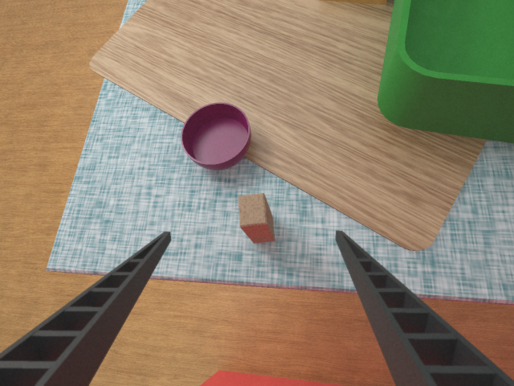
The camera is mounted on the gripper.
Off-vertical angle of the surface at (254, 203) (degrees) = 90°
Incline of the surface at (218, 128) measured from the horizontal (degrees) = 0°
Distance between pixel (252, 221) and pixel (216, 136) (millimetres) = 104 millimeters
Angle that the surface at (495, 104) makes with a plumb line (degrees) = 0°
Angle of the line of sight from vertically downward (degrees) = 22°
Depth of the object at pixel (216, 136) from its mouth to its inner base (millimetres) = 16 millimeters
